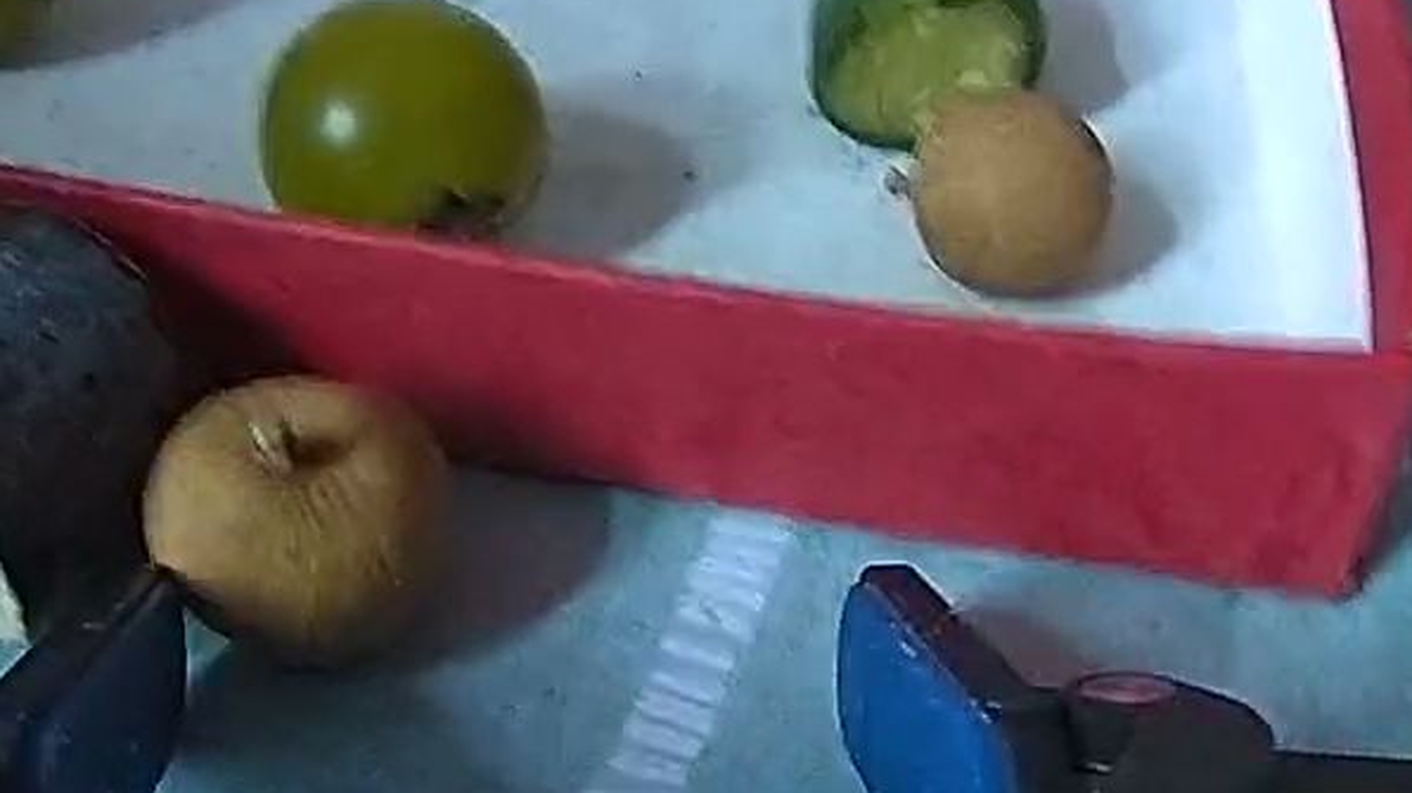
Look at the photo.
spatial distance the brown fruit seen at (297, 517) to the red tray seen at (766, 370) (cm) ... 5
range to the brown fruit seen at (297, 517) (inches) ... 6
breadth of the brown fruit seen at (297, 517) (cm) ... 3
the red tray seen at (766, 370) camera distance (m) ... 0.17
